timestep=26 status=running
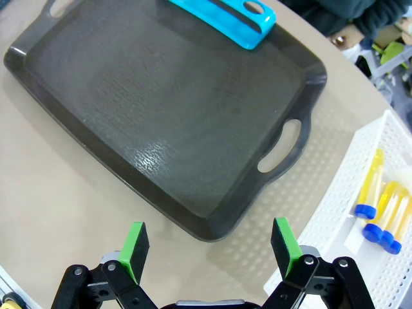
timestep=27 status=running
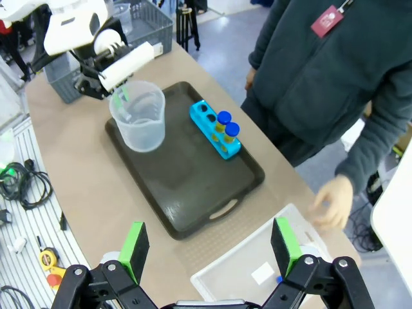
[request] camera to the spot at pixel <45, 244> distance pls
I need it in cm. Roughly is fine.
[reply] That's 62 cm.
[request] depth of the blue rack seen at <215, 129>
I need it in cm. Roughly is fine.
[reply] The camera is 59 cm from the blue rack seen at <215, 129>.
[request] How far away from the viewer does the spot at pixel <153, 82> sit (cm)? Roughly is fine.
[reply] About 72 cm from the camera.
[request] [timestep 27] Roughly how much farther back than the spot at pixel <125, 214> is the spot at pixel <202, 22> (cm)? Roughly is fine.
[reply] Roughly 166 cm farther from the camera.
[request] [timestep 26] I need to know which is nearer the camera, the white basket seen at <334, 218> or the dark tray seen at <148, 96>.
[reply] The white basket is the nearer one.
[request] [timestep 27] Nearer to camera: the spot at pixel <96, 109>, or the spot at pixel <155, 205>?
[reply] It looks like the spot at pixel <155, 205> is nearer.
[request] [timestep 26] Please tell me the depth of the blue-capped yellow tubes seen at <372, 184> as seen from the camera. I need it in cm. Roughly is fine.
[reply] That's 27 cm.
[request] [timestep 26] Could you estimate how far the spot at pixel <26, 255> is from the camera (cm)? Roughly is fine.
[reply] It's 22 cm away.
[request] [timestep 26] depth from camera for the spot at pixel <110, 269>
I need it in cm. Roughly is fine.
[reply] The spot at pixel <110, 269> sits about 9 cm away.
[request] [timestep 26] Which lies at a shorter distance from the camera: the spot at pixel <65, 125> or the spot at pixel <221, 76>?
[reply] The spot at pixel <65, 125> is nearer.
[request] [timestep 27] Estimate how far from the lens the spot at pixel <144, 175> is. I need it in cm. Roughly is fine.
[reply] Estimated at 59 cm.
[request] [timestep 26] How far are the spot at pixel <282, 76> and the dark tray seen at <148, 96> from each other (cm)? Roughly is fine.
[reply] About 18 cm.
